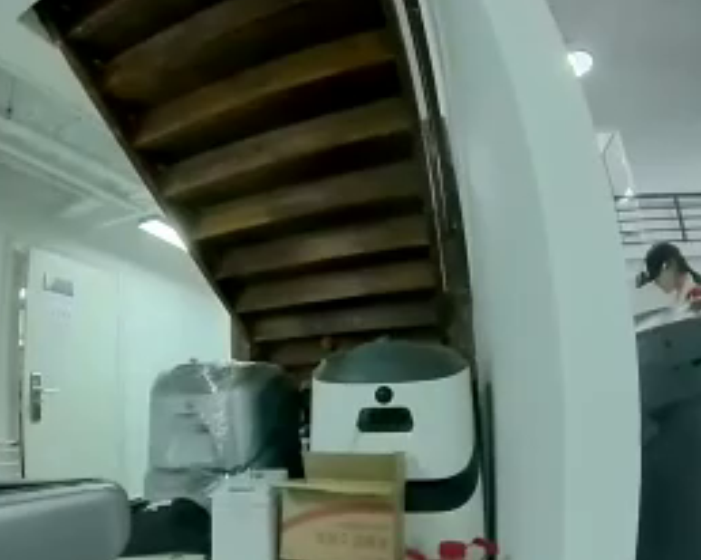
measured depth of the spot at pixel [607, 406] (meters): 0.446
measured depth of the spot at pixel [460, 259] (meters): 2.340
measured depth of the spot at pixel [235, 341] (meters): 2.578
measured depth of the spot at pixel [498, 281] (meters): 1.065
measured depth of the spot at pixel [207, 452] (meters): 1.341
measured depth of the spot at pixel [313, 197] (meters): 1.910
